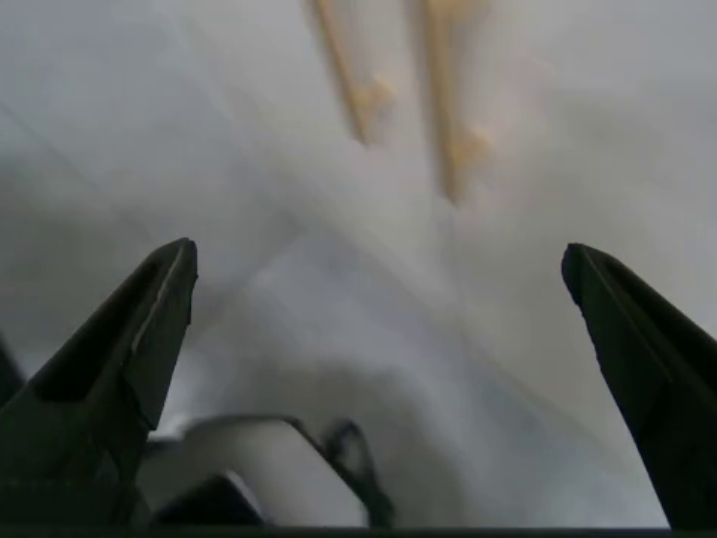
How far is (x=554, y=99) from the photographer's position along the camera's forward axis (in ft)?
0.691

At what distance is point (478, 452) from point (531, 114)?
62.7 cm

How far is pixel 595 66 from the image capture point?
0.182 m

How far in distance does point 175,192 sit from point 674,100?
0.691 meters

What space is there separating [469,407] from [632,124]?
645 millimetres

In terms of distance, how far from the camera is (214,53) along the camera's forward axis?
55.8 centimetres

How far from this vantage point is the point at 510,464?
72.0 centimetres

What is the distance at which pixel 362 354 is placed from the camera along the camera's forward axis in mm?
861

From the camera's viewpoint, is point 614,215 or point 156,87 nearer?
point 614,215

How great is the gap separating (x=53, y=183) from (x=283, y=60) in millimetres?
384

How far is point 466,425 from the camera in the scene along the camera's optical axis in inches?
29.93

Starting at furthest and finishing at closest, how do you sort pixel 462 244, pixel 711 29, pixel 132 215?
pixel 132 215 > pixel 462 244 > pixel 711 29

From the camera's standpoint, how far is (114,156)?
64.2cm

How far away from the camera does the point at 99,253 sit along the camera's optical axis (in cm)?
71.7

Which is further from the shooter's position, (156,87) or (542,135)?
(156,87)

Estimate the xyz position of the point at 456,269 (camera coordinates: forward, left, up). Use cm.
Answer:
(49.1, -9.7, -0.1)

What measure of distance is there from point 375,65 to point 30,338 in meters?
0.702

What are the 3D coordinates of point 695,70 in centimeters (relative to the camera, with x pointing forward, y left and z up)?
(15.5, -10.5, 6.2)

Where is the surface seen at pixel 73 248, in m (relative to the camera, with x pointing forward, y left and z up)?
(0.687, 0.402, 0.028)

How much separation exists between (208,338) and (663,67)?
919 mm

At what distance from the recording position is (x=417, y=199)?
42.8cm

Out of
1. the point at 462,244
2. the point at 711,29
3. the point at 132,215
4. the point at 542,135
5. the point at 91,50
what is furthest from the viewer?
the point at 132,215

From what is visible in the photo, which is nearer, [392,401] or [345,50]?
[345,50]
